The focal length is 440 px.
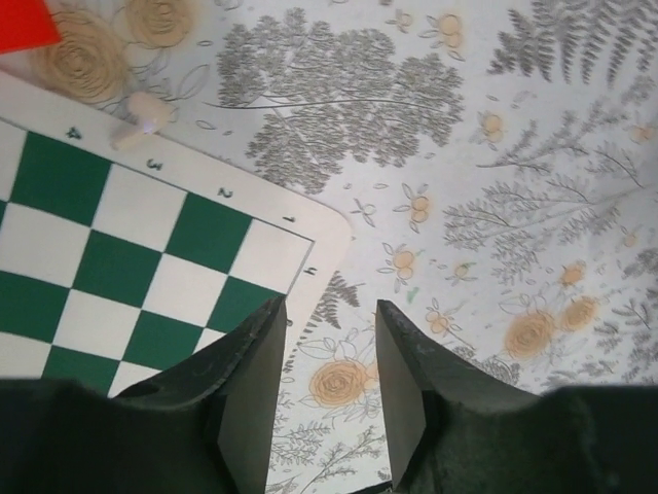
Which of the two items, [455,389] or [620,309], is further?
[620,309]

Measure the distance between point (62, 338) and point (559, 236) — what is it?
1.032 ft

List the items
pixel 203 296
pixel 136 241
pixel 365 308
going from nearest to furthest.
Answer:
pixel 136 241
pixel 203 296
pixel 365 308

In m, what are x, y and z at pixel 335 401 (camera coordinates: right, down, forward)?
(0.005, 0.109, 0.310)

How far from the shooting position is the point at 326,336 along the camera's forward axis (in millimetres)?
286

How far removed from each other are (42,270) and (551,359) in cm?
35.0

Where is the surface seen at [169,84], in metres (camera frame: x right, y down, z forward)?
(-0.076, -0.077, 0.211)

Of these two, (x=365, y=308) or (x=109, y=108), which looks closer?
(x=109, y=108)

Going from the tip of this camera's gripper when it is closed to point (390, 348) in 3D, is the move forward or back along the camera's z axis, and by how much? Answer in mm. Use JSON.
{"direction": "back", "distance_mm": 41}

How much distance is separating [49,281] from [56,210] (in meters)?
0.040

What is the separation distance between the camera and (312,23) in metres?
0.213

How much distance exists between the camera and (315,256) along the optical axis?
26.1cm

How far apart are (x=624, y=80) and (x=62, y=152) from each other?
1.027 feet

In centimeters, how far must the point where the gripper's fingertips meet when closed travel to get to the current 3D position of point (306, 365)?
15.5

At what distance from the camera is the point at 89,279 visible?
23.6 cm

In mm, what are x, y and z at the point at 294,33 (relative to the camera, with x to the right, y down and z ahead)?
(-17, -103, 213)

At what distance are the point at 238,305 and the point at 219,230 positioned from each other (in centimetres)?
4.8

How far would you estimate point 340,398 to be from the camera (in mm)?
310

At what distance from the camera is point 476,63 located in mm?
238

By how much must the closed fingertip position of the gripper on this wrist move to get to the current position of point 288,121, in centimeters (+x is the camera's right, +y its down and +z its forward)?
(-2.1, -8.5, 8.0)

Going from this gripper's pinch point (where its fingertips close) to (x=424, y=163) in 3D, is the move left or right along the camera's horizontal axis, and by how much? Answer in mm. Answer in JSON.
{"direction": "right", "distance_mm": 55}

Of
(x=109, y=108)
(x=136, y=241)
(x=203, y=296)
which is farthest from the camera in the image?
(x=203, y=296)

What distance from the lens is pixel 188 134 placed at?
22.0 centimetres

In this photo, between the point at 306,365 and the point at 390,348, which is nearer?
the point at 390,348

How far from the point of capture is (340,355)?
29.4 cm

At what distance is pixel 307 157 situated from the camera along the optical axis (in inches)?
9.37

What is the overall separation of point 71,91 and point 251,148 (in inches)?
3.33
